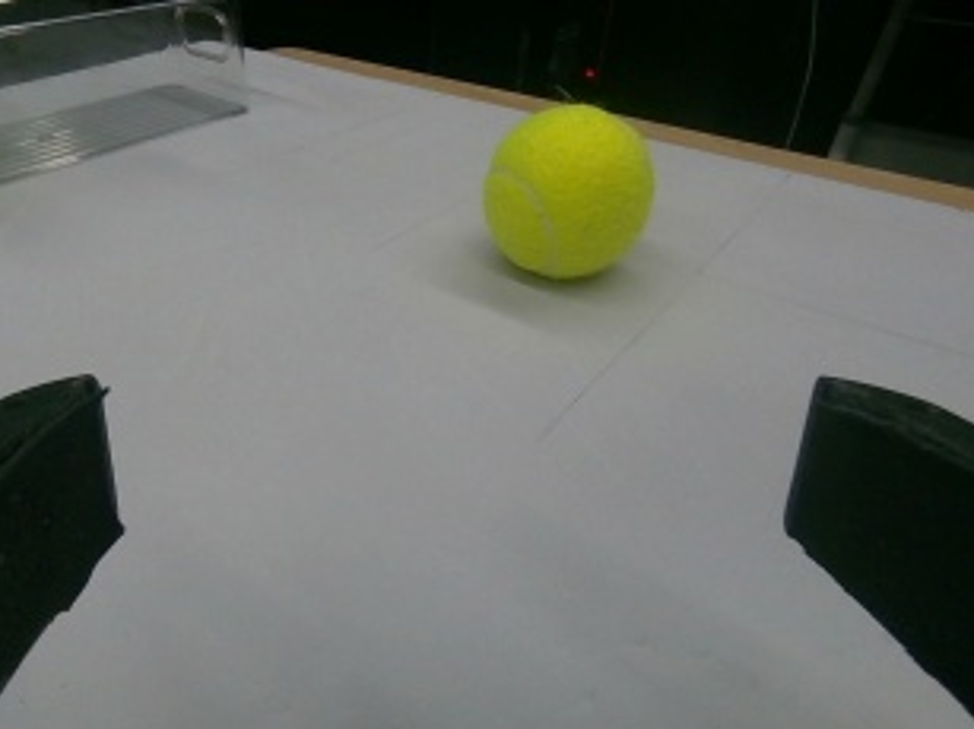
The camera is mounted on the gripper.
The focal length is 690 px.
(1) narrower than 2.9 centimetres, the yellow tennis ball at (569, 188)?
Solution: No
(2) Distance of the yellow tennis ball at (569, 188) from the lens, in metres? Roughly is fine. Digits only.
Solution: 0.24
